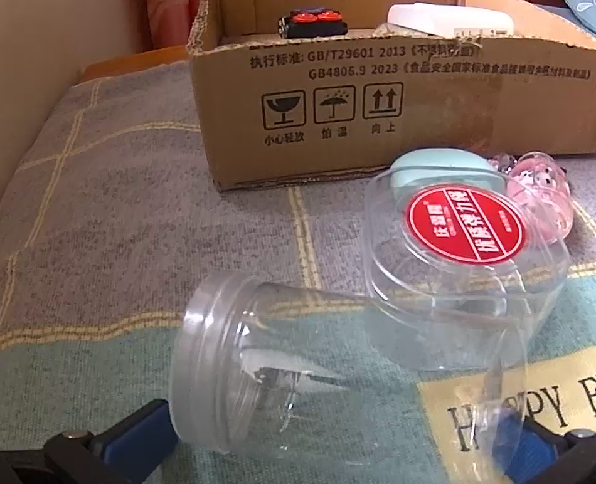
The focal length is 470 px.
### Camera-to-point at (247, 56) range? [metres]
0.196 m

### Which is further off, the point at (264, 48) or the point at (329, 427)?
the point at (264, 48)

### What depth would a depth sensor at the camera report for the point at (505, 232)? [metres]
0.155 m

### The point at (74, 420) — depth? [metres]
0.149 m

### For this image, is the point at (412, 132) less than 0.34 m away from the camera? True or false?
true

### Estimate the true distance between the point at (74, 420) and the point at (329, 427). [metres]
0.093 m

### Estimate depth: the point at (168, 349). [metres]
0.171 m

